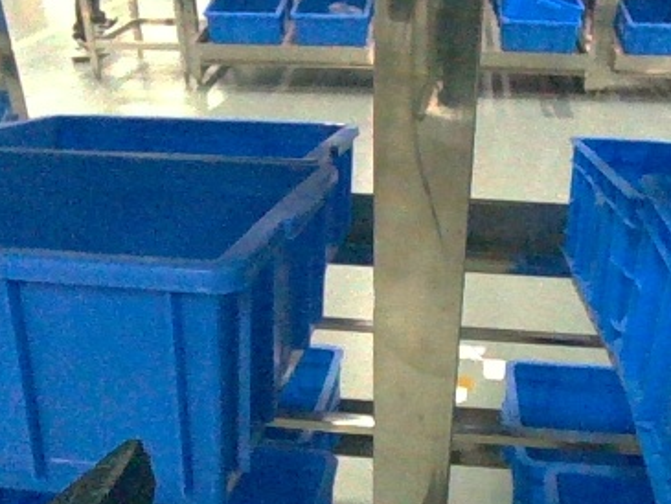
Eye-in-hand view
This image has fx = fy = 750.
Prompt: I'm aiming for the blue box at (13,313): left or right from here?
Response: Left, I think.

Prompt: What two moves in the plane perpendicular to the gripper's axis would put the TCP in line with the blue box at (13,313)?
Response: The gripper should go 23.0 cm to the left and 16.7 cm down.

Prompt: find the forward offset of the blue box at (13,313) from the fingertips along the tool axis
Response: 29.0 cm ahead.

